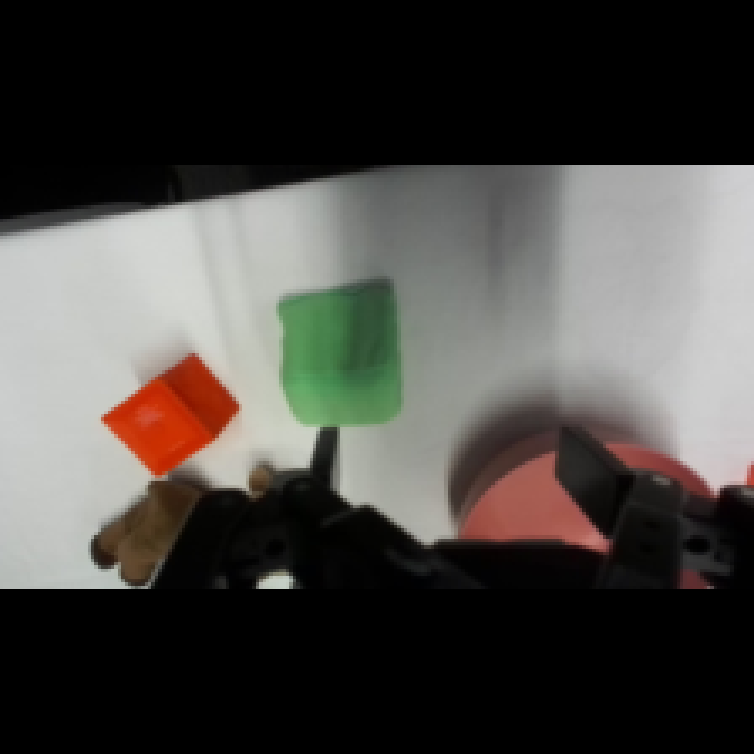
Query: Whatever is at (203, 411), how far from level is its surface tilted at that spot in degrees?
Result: 88 degrees
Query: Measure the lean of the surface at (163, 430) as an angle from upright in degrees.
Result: 87 degrees
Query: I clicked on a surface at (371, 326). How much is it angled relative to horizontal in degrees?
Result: 36 degrees
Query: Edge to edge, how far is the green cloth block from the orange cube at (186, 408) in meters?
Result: 0.052 metres
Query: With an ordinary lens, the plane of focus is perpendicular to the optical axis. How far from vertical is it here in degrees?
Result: 70 degrees
